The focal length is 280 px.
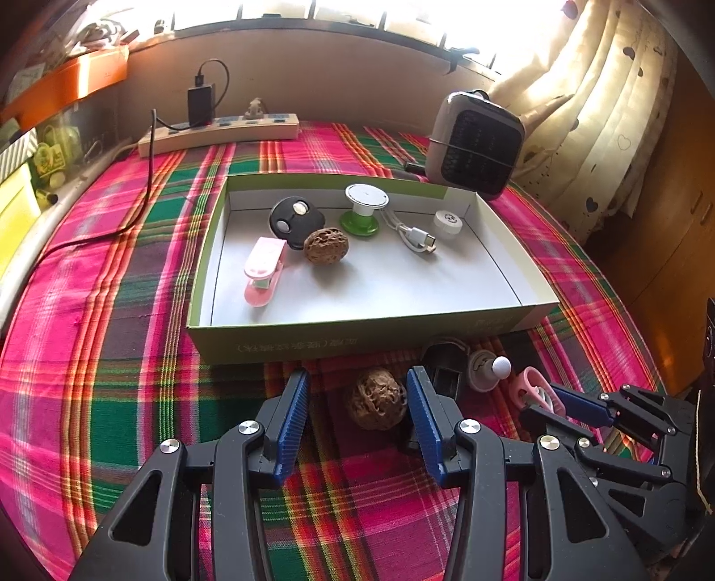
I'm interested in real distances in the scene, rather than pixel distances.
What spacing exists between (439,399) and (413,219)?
19.6 centimetres

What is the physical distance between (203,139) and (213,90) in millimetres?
83

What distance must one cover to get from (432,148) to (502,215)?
0.128 metres

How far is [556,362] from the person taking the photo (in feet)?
0.591

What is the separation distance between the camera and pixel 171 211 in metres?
0.202

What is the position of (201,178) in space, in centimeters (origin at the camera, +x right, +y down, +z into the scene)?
(-17.1, -13.8, 24.5)

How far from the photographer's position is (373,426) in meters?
0.113

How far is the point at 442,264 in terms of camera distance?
21.9cm

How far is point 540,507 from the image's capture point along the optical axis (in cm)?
4.4

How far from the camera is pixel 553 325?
20.7cm

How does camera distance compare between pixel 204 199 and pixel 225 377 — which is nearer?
pixel 225 377

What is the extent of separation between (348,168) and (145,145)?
311 mm

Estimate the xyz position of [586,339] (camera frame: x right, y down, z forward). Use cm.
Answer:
(23.4, 3.7, 20.7)

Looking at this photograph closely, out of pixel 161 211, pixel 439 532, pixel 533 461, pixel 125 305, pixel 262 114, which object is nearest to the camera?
pixel 533 461

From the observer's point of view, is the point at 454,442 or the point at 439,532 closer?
the point at 454,442

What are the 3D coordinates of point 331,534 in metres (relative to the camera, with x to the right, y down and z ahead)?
(-0.012, 0.104, 0.092)

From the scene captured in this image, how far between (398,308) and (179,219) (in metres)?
0.199

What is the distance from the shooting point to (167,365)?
0.407ft

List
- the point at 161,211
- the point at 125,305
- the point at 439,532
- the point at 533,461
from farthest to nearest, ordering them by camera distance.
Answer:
1. the point at 161,211
2. the point at 125,305
3. the point at 439,532
4. the point at 533,461

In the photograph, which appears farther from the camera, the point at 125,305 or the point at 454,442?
the point at 125,305

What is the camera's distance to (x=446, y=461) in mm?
68

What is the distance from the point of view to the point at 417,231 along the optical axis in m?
0.213

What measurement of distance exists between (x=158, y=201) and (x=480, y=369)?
308 mm
